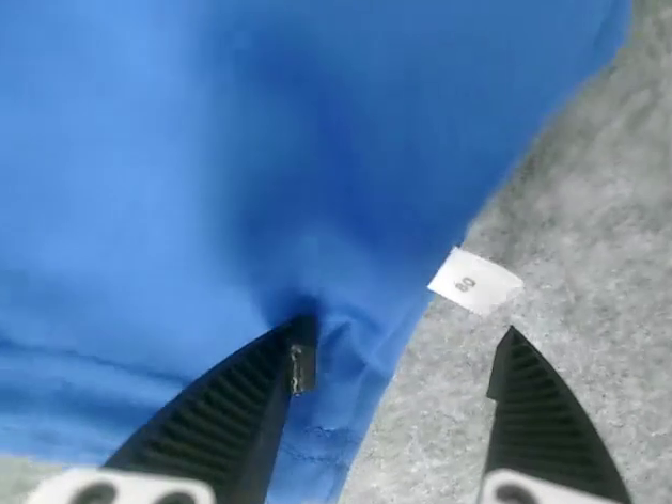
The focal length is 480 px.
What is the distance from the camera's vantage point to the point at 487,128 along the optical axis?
108 mm

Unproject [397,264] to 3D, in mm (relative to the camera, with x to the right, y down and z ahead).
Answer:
(16, 3, 121)

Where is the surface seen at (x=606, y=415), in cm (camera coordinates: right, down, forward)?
(8.8, 5.3, 15.5)

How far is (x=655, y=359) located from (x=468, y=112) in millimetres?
101

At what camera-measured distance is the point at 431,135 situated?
108mm

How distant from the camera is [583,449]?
0.08 m

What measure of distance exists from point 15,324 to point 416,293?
0.10 metres

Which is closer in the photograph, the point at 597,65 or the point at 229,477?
the point at 229,477

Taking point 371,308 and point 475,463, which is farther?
point 475,463

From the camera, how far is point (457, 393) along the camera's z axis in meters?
0.15

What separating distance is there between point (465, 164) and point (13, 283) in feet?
0.38

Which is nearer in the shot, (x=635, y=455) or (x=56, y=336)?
(x=56, y=336)

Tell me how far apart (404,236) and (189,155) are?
5.4 cm

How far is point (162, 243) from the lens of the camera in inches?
4.71

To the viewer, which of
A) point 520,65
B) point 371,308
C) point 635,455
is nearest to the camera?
point 520,65

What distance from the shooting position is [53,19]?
0.331 feet

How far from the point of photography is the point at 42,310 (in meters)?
0.13

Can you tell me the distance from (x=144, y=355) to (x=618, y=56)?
13.9cm

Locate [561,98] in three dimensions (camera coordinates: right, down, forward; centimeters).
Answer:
(5.2, -3.6, 11.1)

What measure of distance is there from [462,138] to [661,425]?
0.407 feet

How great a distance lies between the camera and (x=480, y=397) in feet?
0.50

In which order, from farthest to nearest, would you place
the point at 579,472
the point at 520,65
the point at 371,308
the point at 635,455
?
the point at 635,455 > the point at 371,308 > the point at 520,65 > the point at 579,472

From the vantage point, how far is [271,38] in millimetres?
101
